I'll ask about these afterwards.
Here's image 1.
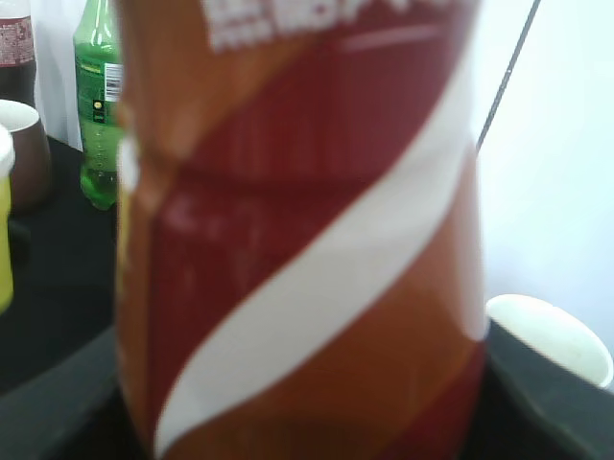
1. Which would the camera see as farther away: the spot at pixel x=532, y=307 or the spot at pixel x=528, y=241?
spot at pixel x=528, y=241
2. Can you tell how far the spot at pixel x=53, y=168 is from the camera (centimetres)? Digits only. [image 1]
47.9
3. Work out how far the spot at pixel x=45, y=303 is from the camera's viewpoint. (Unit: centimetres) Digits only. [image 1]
32.5
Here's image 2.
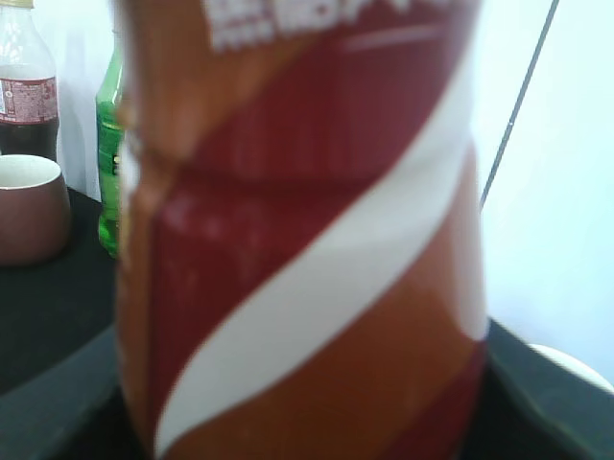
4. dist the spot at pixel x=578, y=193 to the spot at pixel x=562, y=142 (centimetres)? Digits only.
4.1
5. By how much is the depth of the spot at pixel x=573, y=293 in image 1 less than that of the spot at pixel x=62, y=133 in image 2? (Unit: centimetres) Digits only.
15.6
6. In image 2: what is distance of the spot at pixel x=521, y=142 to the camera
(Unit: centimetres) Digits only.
36.0
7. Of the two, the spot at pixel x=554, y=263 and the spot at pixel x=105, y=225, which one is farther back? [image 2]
spot at pixel x=105, y=225
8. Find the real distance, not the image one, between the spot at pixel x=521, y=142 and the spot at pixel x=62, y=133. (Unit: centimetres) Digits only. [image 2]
48.6
